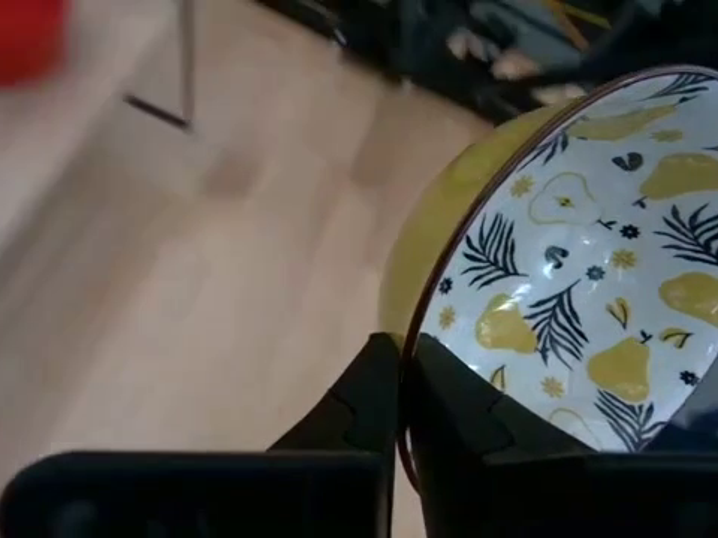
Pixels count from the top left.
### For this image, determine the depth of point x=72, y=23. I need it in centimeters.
About 34.8 centimeters.

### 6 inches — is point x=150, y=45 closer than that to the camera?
No.

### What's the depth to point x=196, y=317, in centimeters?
About 44.1 centimeters.

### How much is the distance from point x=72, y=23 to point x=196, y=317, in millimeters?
About 249 millimeters.

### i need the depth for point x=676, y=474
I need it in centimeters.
About 3.4 centimeters.

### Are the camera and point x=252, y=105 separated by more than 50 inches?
No.

